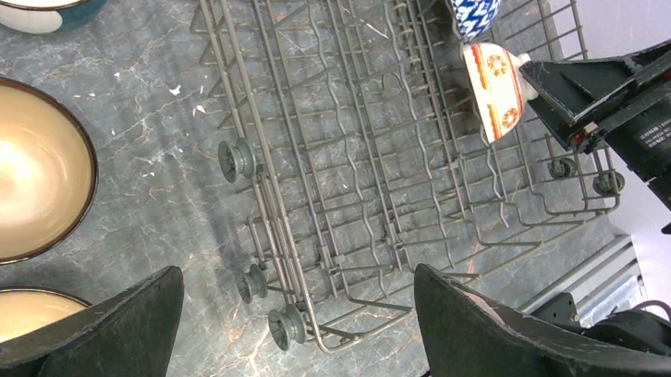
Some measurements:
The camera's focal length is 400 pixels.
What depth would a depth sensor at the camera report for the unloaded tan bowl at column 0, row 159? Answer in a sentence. Relative to the camera, the unloaded tan bowl at column 0, row 159 sits at a depth of 270 millimeters.
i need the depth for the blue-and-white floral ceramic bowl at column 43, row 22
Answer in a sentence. Relative to the camera, the blue-and-white floral ceramic bowl at column 43, row 22 sits at a depth of 259 millimeters.
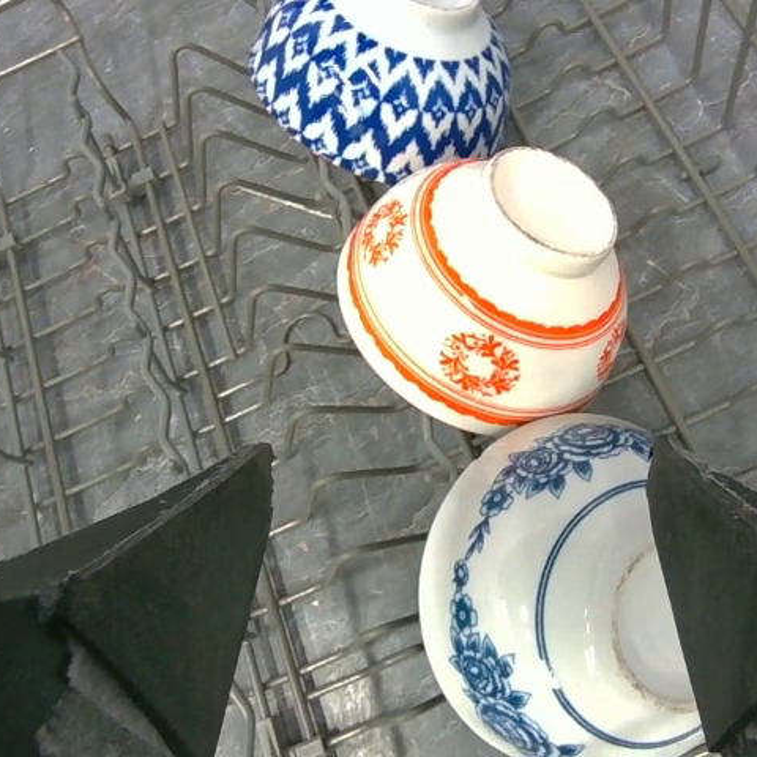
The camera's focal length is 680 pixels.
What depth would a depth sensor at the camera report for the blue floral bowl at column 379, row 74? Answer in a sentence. Relative to the camera, the blue floral bowl at column 379, row 74 sits at a depth of 250 millimeters.
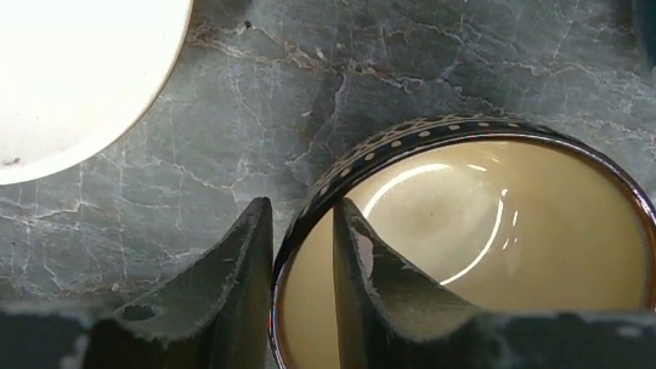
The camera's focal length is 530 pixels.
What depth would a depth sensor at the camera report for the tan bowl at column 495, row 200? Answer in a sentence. Relative to the camera, the tan bowl sits at a depth of 172 millimeters.
